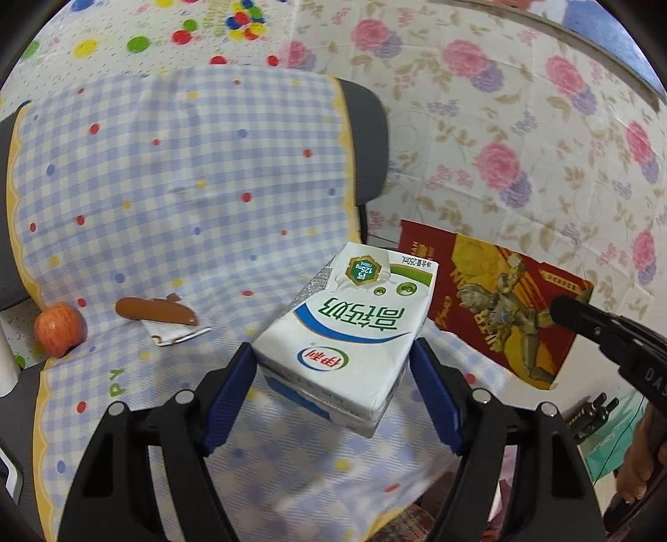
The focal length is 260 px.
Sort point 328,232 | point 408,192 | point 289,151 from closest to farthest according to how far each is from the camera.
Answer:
point 289,151, point 328,232, point 408,192

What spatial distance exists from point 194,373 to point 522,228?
678 mm

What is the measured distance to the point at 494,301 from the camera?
0.16 metres

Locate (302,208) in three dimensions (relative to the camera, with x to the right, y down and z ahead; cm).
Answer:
(-5.3, -12.5, 42.6)

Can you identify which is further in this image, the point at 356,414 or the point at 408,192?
the point at 408,192

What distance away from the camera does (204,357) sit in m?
0.23

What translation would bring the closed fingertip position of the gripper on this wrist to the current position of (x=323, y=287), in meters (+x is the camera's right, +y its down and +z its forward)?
(-0.006, -0.031, 0.026)

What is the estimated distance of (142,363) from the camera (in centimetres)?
20.8

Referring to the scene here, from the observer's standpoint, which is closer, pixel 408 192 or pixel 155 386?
pixel 155 386

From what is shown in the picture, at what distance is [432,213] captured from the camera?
59.5 centimetres

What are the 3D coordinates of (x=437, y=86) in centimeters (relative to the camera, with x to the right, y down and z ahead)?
(24.6, -45.9, 44.1)

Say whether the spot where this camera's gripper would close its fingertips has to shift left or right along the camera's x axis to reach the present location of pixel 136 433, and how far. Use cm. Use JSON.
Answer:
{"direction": "left", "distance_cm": 6.2}

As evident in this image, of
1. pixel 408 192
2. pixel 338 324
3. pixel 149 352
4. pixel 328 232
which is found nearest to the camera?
pixel 338 324

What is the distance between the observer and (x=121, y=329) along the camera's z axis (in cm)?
25.3

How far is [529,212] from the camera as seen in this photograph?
0.46 m

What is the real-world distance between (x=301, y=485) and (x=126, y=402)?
0.18 m

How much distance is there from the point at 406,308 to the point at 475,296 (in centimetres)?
8.5

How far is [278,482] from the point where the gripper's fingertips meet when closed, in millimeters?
113

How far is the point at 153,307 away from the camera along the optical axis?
0.896 ft

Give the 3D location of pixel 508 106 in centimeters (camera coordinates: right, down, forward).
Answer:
(39.6, -39.3, 37.4)

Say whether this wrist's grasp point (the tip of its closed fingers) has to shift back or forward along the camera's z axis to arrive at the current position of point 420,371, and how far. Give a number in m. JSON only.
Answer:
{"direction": "back", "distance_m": 0.029}

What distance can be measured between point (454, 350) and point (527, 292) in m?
0.16

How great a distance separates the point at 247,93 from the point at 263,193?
171 mm

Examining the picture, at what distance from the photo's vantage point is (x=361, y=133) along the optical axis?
444mm

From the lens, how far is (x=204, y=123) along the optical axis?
0.911ft

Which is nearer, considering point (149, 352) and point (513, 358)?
point (513, 358)

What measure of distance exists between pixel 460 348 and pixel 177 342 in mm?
333
